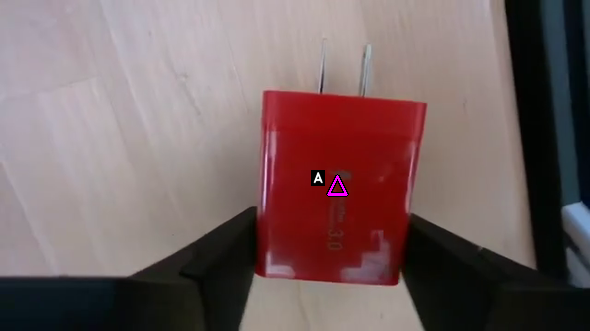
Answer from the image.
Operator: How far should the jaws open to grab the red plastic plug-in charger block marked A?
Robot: The red plastic plug-in charger block marked A: about 1.7 inches.
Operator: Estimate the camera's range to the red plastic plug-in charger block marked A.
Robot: Around 3.4 inches.
